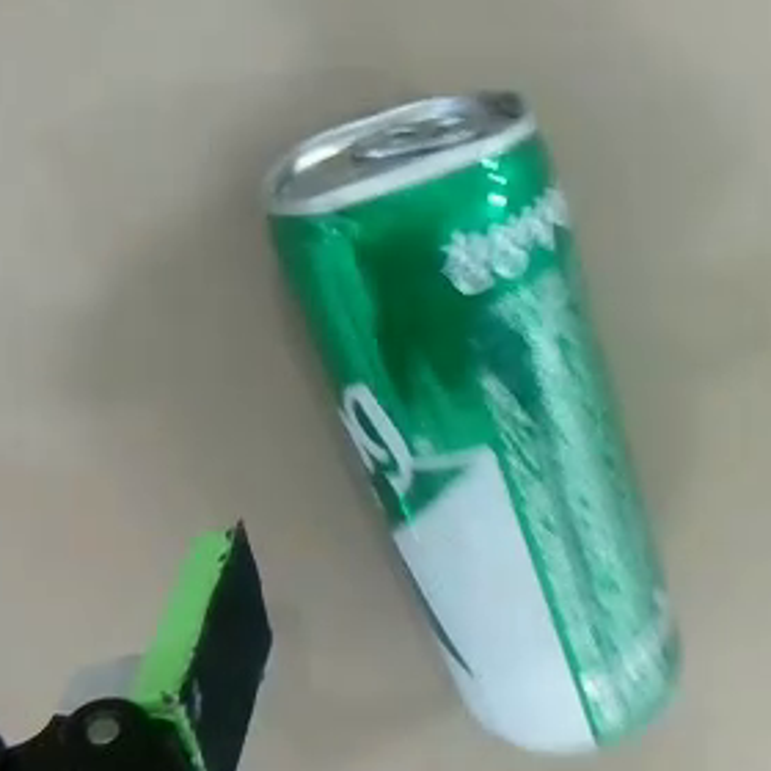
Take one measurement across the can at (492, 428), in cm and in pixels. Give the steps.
True size: about 4.7 cm
Endpoints: (367, 474), (610, 385)
Size in the image = sqrt((610 - 367)^2 + (474 - 385)^2) = 259 px
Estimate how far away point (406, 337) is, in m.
0.160
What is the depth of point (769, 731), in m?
0.274
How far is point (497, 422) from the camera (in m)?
0.166
